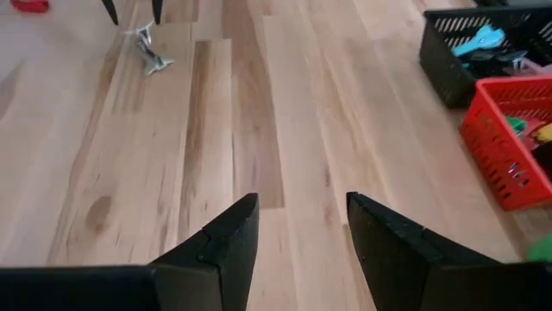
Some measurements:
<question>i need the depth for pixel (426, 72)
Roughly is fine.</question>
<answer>33 centimetres</answer>
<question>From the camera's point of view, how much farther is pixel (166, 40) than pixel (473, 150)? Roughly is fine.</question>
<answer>8 centimetres</answer>
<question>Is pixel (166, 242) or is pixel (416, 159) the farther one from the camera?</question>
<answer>pixel (416, 159)</answer>
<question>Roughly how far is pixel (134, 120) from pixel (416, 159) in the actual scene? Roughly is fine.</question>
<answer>28 centimetres</answer>
